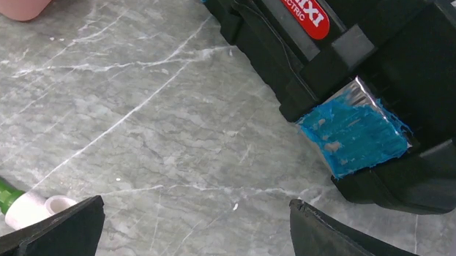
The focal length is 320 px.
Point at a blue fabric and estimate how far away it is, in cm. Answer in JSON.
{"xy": [359, 137], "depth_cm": 25.9}
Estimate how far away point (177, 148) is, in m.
0.353
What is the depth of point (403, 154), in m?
0.243
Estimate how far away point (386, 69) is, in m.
0.226
